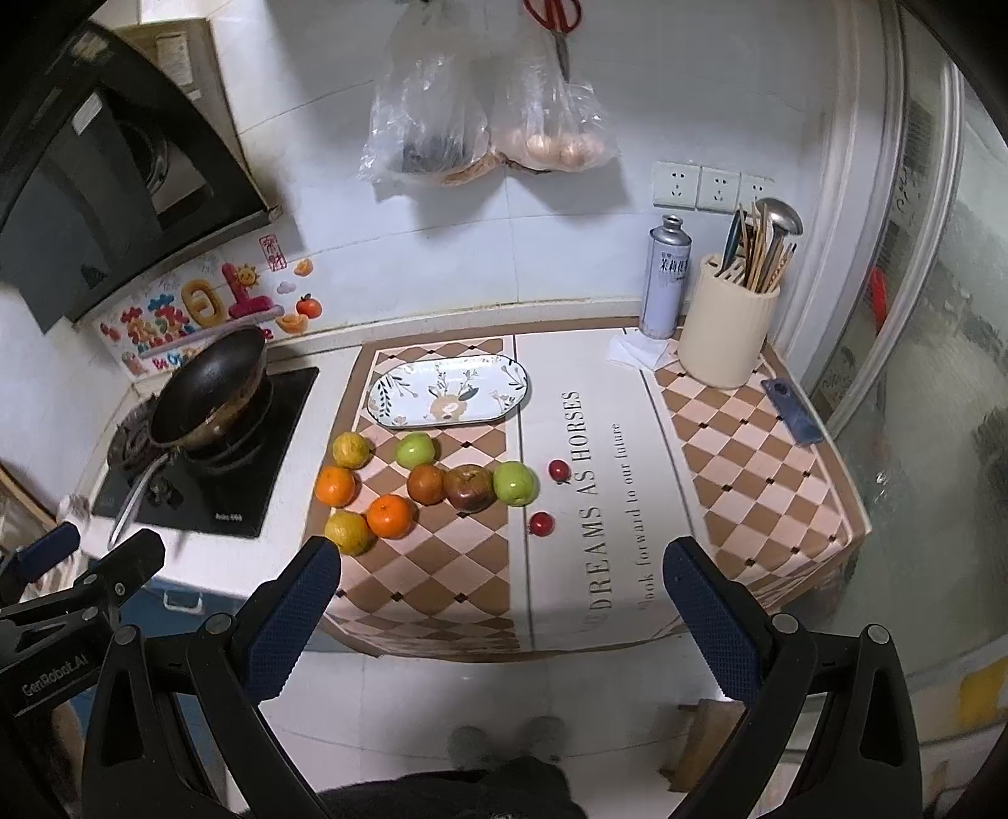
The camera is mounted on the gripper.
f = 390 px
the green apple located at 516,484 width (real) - 2.2 inches.
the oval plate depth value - 26.3 inches.
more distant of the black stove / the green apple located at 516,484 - The black stove.
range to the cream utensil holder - 20.8 inches.
